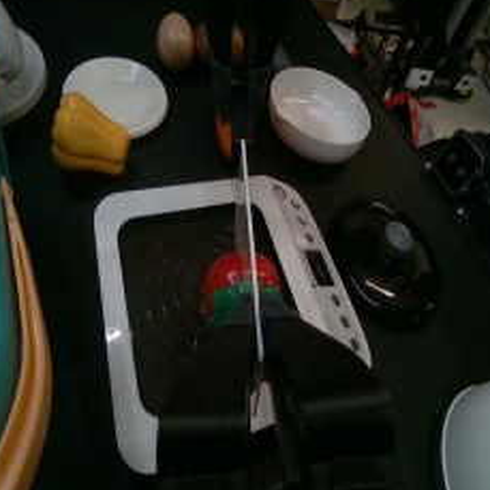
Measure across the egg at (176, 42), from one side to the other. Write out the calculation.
Physical size: about 4.0 cm
Edges: (157, 42), (193, 42)
Size in the image = 193 - 157 = 36 px
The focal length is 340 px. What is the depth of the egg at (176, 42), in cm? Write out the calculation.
Distance = focal length * physical size / size in the image = 340 * 4.0 / 36 = 37.8 cm
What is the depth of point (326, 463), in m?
0.071
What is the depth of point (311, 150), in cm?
34.8
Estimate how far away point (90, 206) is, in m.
0.281
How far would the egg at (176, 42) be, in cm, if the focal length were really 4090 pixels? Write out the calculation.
Distance = focal length * physical size / size in the image = 4090 * 4.0 / 36 = 454.4 cm
